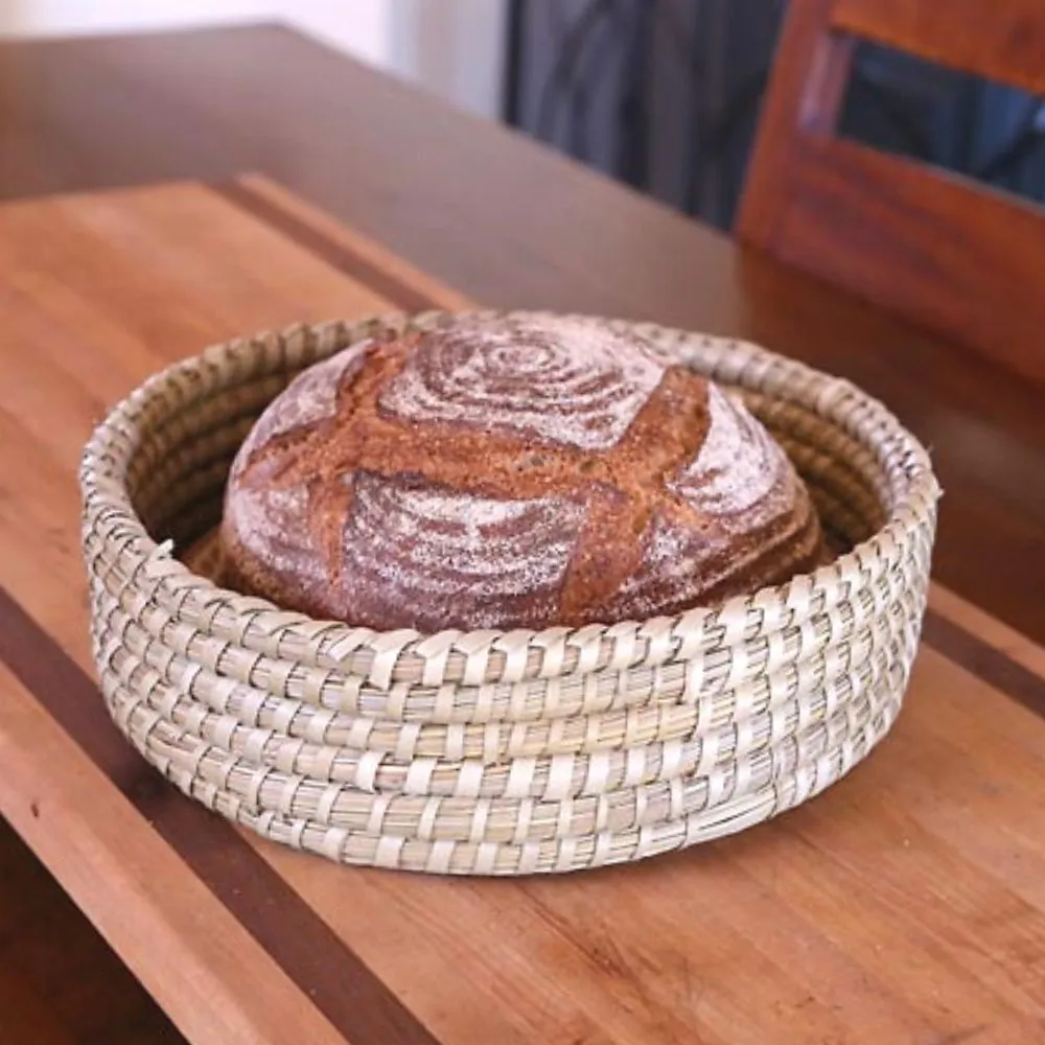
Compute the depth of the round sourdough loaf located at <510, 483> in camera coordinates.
about 0.929 m
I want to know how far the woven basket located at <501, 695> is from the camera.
about 0.872 m
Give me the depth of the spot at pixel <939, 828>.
about 0.960 m
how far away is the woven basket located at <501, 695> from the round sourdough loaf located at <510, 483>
about 0.091 m
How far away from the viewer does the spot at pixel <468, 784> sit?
about 0.883 m
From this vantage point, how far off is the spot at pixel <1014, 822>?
about 0.966 m
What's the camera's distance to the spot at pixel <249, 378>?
about 1.095 m
